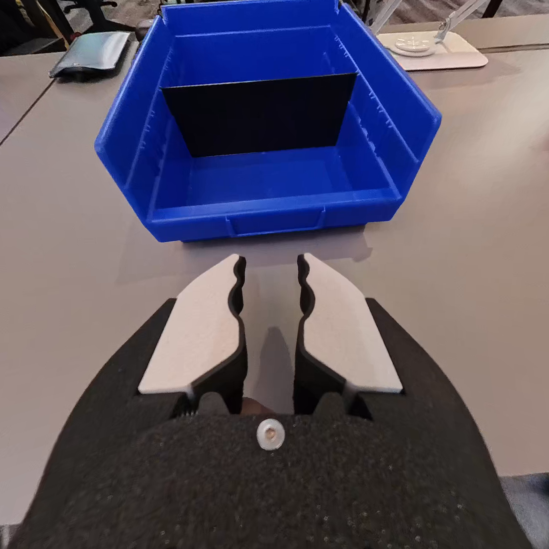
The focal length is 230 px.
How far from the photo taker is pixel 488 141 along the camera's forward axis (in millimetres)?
294

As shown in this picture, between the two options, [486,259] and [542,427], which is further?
[486,259]

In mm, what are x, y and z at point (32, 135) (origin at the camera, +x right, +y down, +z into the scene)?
(-349, -201, 332)

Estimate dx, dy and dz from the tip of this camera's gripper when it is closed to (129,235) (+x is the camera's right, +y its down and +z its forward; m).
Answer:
(-0.147, -0.030, 0.093)

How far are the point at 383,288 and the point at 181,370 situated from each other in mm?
180

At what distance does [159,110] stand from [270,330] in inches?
8.97

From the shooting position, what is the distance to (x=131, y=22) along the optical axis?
263.0 centimetres

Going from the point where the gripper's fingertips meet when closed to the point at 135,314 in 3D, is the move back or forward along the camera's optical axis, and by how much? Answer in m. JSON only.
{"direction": "forward", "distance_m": 0.051}

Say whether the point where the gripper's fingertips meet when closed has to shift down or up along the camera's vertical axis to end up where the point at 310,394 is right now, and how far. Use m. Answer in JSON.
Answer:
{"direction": "down", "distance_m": 0.093}

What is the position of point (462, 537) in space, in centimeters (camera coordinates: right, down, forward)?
(3.0, 4.2, 3.7)

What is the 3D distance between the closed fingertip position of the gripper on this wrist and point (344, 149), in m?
0.202

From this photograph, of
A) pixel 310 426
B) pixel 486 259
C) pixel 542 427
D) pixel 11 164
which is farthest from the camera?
pixel 11 164

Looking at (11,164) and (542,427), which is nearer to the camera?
(542,427)

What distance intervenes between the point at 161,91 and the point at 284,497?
1.006ft

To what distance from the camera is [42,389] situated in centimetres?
16.8

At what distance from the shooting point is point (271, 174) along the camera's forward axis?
0.889ft

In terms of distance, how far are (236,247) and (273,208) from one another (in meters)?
0.064

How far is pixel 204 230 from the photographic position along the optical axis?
0.617 feet

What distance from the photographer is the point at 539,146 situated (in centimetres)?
28.6

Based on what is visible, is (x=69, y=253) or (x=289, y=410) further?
(x=69, y=253)

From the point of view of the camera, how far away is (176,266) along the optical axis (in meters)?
0.217

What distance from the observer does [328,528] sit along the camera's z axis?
3.8 cm

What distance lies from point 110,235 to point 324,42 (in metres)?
0.362

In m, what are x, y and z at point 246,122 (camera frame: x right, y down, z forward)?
(-0.031, -0.169, 0.257)

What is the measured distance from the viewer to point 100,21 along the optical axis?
198.4 centimetres

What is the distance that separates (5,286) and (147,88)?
8.75 inches

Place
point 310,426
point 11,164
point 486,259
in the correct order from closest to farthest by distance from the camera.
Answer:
point 310,426, point 486,259, point 11,164
